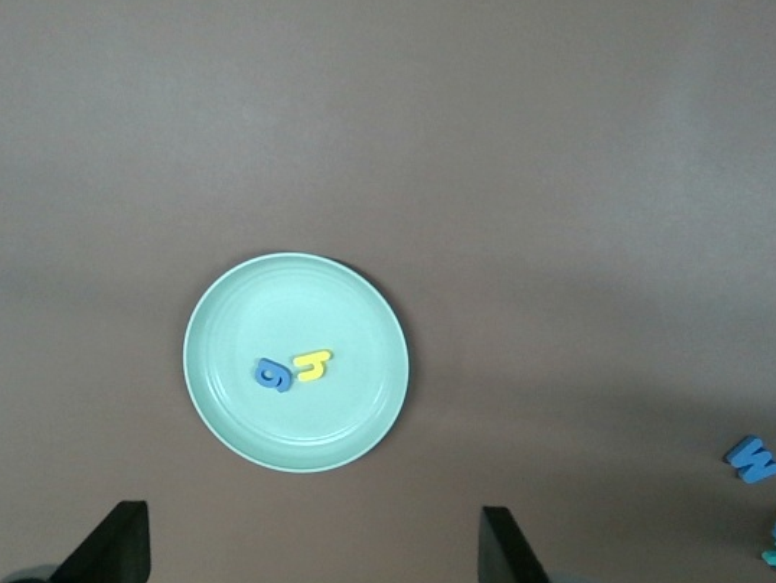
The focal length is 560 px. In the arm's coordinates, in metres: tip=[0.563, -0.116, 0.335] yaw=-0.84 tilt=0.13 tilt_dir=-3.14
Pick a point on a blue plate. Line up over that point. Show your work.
Blue plate: pixel (280, 308)
Going straight down, the gripper lands at: (371, 323)
Gap right in the image ≈ -0.081 m
Gap up in the image ≈ 0.014 m
Image right, in the arm's axes = (cos(yaw), sin(yaw)) = (cos(-0.84), sin(-0.84)) = (0.667, -0.745)
Image up, in the arm's axes = (-sin(yaw), cos(yaw)) = (0.745, 0.667)
Move = gap right · image right + gap up · image up = -0.081 · (0.667, -0.745) + 0.014 · (0.745, 0.667) = (-0.044, 0.070) m
Goal = tip + move = (0.563, -0.116) + (-0.044, 0.070) = (0.519, -0.046) m
Length of the move = √((-0.044)² + 0.070²) = 0.083 m
Lined up to begin with (within 0.02 m)? 0.083 ≥ 0.02, so no
